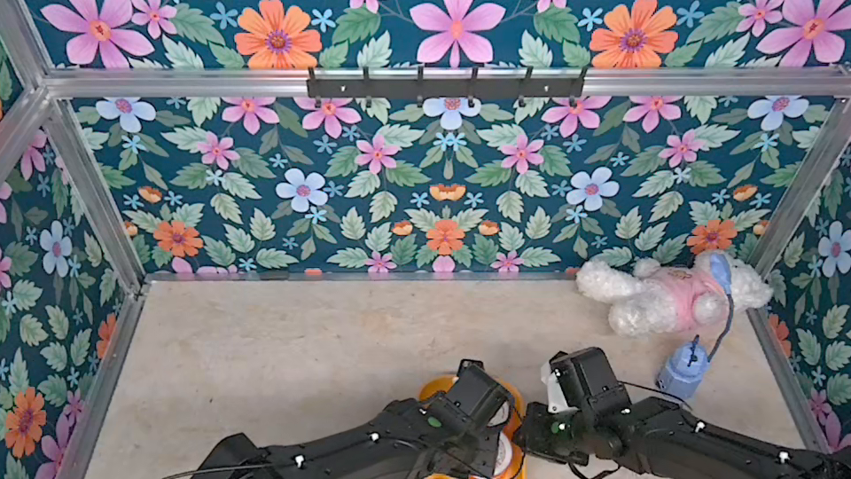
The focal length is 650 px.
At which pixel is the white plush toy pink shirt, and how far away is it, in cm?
(644, 298), 105.5 cm
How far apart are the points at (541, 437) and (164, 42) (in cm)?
75.5
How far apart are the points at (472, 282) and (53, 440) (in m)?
0.760
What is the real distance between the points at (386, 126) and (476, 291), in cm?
34.9
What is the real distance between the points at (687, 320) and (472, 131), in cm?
46.9
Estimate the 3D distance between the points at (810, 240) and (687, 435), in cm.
68.2
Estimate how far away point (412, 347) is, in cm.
113.1
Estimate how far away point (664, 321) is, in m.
1.064
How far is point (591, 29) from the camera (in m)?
0.905
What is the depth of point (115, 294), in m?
1.222
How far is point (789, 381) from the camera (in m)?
1.135
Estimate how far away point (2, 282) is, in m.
0.900
